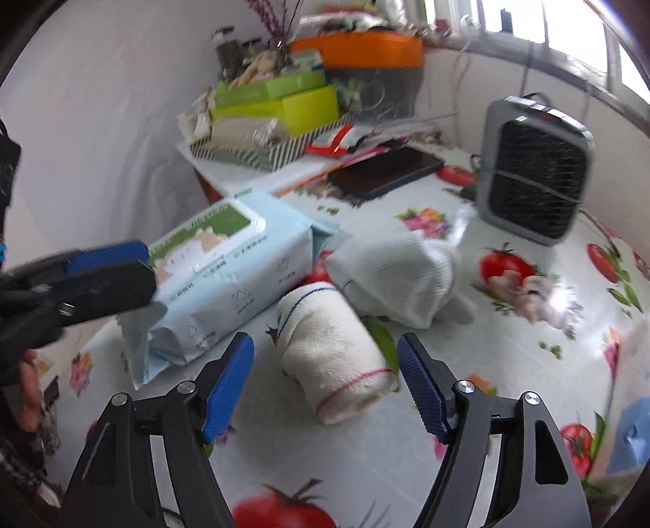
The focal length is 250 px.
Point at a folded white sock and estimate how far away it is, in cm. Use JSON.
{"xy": [398, 280], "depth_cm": 13.2}
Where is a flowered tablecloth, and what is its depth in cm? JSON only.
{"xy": [525, 362], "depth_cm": 12.1}
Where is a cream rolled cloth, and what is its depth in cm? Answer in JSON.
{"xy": [337, 358], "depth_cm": 10.8}
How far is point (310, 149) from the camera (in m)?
0.362
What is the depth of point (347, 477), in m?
0.101
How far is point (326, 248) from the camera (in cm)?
21.7
